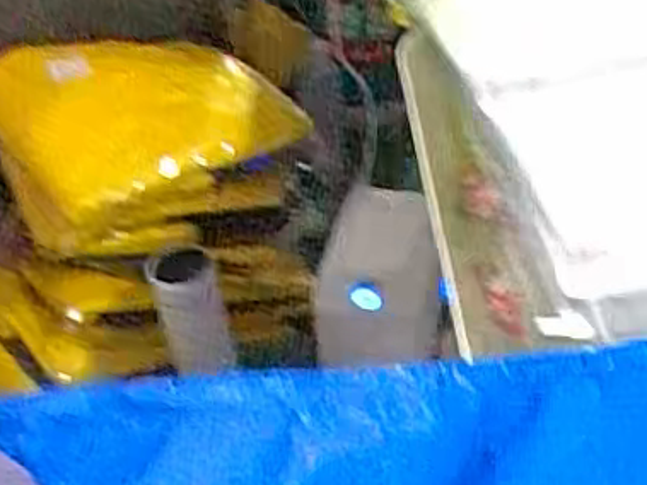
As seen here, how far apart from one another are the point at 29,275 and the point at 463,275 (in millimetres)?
578

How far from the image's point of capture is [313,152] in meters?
1.029

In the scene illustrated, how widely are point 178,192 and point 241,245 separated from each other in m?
0.092

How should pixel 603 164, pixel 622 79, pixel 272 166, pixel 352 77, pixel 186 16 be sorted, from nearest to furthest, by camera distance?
pixel 622 79 < pixel 603 164 < pixel 272 166 < pixel 352 77 < pixel 186 16

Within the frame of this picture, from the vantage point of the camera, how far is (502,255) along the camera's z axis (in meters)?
0.611

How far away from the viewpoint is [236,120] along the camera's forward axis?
3.300 feet

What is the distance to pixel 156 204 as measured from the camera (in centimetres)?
105.2

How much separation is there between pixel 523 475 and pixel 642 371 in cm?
8.4

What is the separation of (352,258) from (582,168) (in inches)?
9.89

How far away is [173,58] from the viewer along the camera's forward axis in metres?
1.019

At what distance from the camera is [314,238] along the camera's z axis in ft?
3.493

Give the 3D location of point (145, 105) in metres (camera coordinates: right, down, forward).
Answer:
(-0.165, -0.129, 0.995)

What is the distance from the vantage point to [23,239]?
1061 millimetres

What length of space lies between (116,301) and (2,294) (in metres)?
0.122

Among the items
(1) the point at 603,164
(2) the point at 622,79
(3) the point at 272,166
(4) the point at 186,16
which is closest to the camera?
(2) the point at 622,79

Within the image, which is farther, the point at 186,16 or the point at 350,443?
the point at 186,16

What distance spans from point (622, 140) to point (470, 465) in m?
0.475

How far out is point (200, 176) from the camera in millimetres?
1020

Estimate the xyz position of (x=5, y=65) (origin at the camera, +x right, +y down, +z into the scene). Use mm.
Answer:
(-314, -175, 1073)

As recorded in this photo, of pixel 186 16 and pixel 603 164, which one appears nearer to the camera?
pixel 603 164

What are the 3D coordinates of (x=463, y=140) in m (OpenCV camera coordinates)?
(0.101, -0.073, 0.734)

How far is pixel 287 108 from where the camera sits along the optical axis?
104.6 centimetres

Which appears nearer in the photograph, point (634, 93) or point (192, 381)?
point (192, 381)
